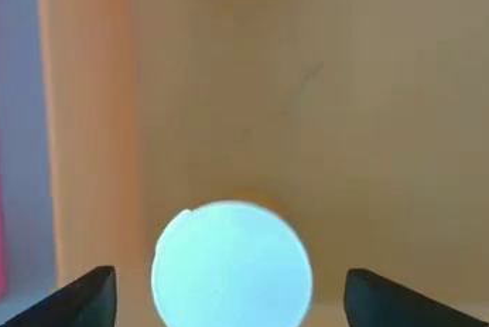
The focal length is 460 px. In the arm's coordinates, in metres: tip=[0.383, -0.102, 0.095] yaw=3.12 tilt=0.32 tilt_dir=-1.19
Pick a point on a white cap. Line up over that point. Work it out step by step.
White cap: pixel (231, 273)
Spot straight below the gripper: (237, 267)
Offset right in the image ≈ -0.002 m
Offset up in the image ≈ -0.002 m
Image right, in the arm's axes = (cos(yaw), sin(yaw)) = (cos(3.12), sin(3.12)) = (-1.000, 0.022)
Image up, in the arm's axes = (-sin(yaw), cos(yaw)) = (-0.022, -1.000)
Move = offset right × image right + offset up × image up = -0.002 × (-1.000, 0.022) + (-0.002) × (-0.022, -1.000) = (0.002, 0.002) m
Target = tip + move = (0.383, -0.102) + (0.002, 0.002) = (0.385, -0.100) m
Distance to move = √(0.002² + 0.002²) = 0.003 m
Lined up before the move (within 0.02 m)? 0.003 < 0.02, so yes
